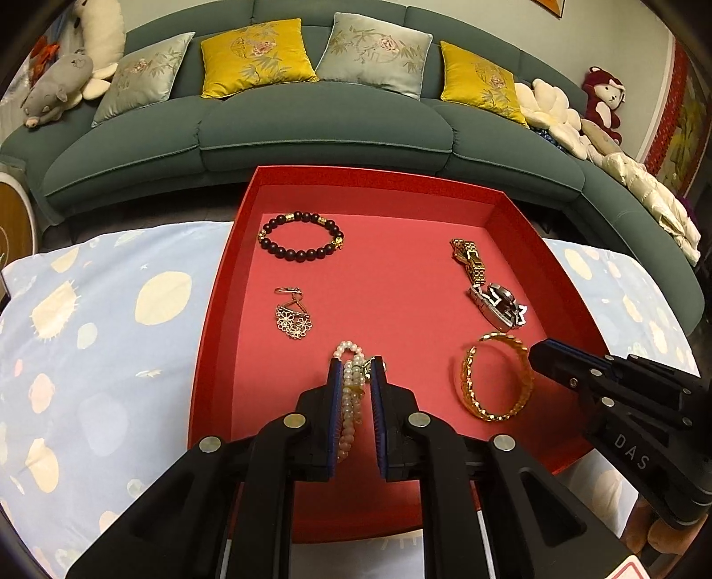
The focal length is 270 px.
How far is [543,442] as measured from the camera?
0.14 m

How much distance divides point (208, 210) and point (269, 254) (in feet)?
2.75

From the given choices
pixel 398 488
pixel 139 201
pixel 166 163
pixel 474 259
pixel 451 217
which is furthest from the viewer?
pixel 139 201

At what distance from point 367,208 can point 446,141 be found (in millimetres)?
614

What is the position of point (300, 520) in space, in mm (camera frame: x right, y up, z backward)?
(-27, -106, -99)

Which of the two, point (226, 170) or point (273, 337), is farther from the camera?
point (226, 170)

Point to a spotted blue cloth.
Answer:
[89,311]

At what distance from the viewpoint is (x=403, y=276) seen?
0.21 metres

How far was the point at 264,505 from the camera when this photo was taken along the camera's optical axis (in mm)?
46

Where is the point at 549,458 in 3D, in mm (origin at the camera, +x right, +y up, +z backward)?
(126, -105, -126)

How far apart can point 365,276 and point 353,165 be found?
593 millimetres

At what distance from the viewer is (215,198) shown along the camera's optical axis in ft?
2.94

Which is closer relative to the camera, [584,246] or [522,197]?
[584,246]

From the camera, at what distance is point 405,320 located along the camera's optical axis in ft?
0.61

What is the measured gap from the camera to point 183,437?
0.12 metres

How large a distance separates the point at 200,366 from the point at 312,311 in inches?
3.61

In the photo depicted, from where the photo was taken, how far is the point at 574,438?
13.5 cm

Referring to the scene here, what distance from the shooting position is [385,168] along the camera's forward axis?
2.351 ft

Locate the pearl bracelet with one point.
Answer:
(351, 388)
